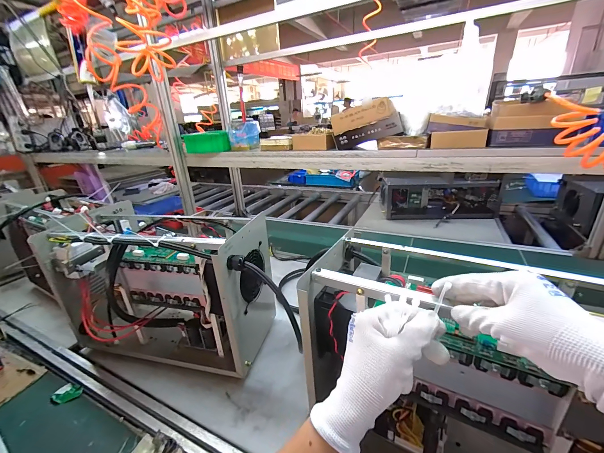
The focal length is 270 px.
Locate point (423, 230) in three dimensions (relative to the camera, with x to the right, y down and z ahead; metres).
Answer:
(0.552, 0.020, 1.224)

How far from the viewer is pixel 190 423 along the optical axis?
50.5cm

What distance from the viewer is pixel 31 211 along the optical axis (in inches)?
33.38

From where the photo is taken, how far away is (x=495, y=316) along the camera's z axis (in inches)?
9.28

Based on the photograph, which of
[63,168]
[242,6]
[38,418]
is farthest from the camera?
[63,168]

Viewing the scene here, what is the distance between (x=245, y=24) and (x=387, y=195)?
112.2 cm

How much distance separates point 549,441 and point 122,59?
1442 millimetres

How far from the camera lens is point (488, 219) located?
129.2cm

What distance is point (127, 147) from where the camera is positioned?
1.61 metres

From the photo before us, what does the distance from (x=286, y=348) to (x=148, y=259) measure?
14.70 inches

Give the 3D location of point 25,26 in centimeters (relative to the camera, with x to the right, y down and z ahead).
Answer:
(-136.6, -98.8, 132.7)

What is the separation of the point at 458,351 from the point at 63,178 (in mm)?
2717

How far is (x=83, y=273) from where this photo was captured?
61.7 cm

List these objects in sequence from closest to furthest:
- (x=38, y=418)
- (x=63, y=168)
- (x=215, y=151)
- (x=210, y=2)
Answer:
(x=38, y=418) < (x=215, y=151) < (x=210, y=2) < (x=63, y=168)

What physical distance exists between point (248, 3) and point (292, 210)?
1173mm

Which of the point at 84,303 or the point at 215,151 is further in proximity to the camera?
the point at 215,151

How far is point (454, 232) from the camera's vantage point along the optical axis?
3.884 ft

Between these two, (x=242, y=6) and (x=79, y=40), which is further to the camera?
(x=242, y=6)

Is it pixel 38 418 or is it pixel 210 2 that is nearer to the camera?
pixel 38 418

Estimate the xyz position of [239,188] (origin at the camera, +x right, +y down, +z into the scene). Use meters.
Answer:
(-0.361, -0.223, 1.557)

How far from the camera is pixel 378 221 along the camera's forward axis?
4.462 ft

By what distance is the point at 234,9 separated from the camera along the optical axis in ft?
4.58

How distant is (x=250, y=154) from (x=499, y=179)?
1125mm
